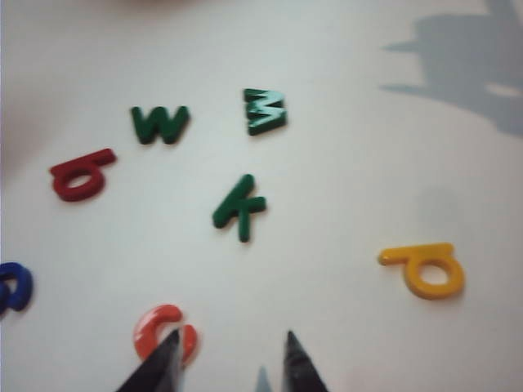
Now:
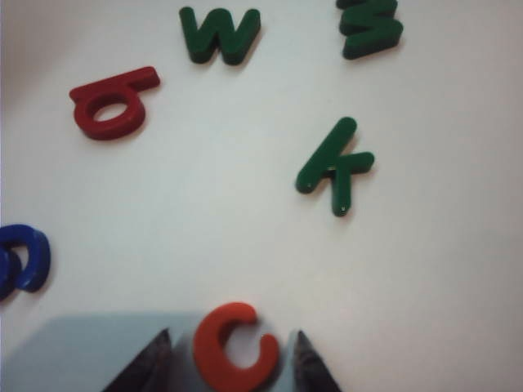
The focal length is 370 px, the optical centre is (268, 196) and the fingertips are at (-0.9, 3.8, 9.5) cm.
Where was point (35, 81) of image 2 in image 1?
[24, 163]
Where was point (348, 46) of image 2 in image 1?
[250, 127]
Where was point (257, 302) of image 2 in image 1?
[180, 304]
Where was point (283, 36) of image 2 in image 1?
[206, 123]
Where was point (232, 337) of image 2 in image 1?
[161, 327]
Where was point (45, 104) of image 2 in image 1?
[31, 178]
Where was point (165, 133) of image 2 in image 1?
[119, 193]
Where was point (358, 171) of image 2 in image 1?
[255, 211]
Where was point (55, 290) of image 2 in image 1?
[36, 308]
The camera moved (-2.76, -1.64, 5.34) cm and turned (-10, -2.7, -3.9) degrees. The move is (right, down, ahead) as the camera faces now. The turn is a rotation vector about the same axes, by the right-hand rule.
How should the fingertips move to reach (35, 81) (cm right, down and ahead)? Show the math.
In image 1: (24, 163)
Lens distortion: small, but the parallax is too slight for a reliable depth
Estimated depth ≈ 14.3 cm
Right of the camera = (x - centre x) × depth / focal length = (35 - 268) × 14.3 / 370 = -9.0 cm
Down from the camera = (y - centre y) × depth / focal length = (81 - 196) × 14.3 / 370 = -4.4 cm
From the fingertips = (right, down, depth) - fingertips = (-9.0, -4.4, 14.3) - (-0.9, 3.8, 9.5) = (-8.1, -8.2, 4.8) cm
Between the fingers? no
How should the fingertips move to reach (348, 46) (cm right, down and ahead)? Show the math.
In image 1: (250, 127)
Lens distortion: small
Corrected for the turn = (250, 127) rotated by (10, 2.7, 3.9) degrees = (274, 57)
Parallax in x = 274 - 348 = -74 px
Pixels from centre = 274 - 268 = 6 px
Depth = (focal length × move right - pixels from centre × move ahead) / parallax = (370 × (-2.76) - 6 × 5.34) / (-74) = (-1021.2 - 32.04) / (-74) = -1053.24 / (-74) = 14.2 cm
Right of the camera = (x - centre x) × depth / focal length = (348 - 268) × 14.2 / 370 = 3.1 cm
Down from the camera = (y - centre y) × depth / focal length = (46 - 196) × 14.2 / 370 = -5.8 cm
From the fingertips = (right, down, depth) - fingertips = (3.1, -5.8, 14.2) - (-0.9, 3.8, 9.5) = (4.0, -9.6, 4.7) cm
Between the fingers? no
